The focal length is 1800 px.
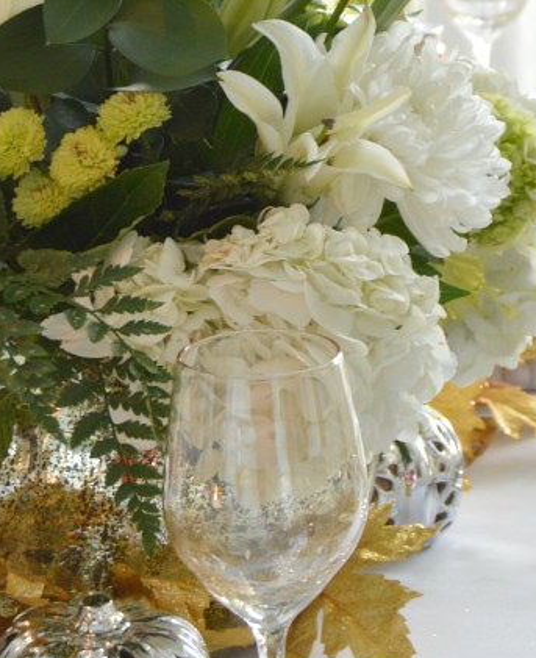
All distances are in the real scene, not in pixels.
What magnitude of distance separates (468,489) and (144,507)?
0.40 m

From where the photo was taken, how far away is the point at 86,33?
767 millimetres

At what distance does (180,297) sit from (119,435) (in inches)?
2.8

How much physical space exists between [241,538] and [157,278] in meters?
0.14

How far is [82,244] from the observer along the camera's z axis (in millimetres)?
836

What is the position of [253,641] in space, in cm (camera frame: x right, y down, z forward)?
(-1, 16, 94)

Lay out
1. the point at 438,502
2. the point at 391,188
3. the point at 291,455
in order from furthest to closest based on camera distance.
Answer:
the point at 438,502 > the point at 391,188 > the point at 291,455

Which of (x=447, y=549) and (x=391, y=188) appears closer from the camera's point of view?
(x=391, y=188)

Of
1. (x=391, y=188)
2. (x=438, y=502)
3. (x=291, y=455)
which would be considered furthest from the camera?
(x=438, y=502)

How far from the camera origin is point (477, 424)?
1.20m

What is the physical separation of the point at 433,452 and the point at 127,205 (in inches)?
12.4

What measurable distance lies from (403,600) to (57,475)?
189 mm

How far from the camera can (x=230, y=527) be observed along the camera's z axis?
708 mm

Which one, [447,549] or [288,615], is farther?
[447,549]

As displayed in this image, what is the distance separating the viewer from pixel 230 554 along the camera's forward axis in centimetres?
71

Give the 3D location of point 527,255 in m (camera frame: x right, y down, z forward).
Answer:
(0.14, -0.04, 1.00)

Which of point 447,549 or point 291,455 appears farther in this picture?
point 447,549

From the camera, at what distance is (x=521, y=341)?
3.30 feet

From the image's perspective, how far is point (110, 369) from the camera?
2.67 ft

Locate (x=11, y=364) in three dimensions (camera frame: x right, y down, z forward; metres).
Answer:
(-0.11, 0.02, 0.77)

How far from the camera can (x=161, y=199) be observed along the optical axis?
2.72 ft

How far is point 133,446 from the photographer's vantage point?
2.79 feet

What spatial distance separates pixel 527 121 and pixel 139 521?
1.17 feet
